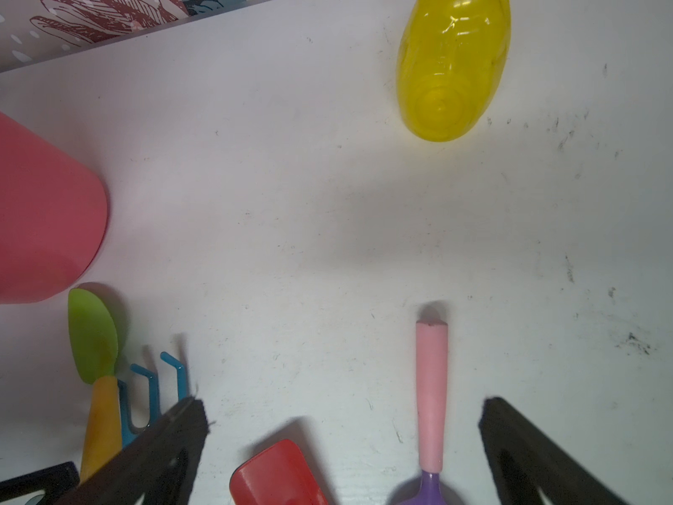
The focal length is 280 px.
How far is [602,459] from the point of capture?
0.204 meters

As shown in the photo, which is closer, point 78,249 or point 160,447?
point 160,447

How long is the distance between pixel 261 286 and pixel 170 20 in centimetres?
41.7

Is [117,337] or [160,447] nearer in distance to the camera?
[160,447]

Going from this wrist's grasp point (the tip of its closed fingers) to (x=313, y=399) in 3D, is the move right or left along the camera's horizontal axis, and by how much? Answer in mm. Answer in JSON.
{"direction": "left", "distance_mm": 22}

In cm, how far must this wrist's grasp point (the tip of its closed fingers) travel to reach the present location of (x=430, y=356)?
14.6

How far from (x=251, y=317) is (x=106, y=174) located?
254 millimetres

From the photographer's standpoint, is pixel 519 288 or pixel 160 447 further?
pixel 519 288

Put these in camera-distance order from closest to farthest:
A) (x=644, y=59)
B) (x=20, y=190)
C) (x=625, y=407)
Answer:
(x=625, y=407) < (x=20, y=190) < (x=644, y=59)

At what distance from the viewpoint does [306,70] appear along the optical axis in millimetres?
330

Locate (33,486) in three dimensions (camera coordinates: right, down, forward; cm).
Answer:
(-17.9, 12.8, 17.3)

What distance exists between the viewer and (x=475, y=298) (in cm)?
24.4

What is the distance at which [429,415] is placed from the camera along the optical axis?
21.4 centimetres

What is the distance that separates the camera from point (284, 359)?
0.261m

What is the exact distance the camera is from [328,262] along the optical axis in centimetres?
27.5

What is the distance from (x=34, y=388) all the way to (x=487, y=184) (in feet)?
1.618

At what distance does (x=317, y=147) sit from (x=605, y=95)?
0.283 metres

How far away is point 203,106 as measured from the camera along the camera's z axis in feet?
1.132

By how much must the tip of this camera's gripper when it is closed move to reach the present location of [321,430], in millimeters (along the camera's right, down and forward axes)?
(-15, 92, 147)

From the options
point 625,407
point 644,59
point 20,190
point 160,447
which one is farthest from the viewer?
point 644,59

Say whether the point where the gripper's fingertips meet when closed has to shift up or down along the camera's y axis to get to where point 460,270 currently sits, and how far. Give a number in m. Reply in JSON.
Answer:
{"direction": "up", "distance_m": 0.034}

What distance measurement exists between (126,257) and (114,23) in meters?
0.350

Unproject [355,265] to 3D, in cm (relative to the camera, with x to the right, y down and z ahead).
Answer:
(1.9, 1.2, 26.9)

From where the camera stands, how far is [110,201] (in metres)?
0.337

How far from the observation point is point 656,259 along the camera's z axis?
226 mm

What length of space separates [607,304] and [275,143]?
339mm

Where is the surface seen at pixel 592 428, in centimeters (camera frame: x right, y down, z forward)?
(19.4, 12.4, 20.9)
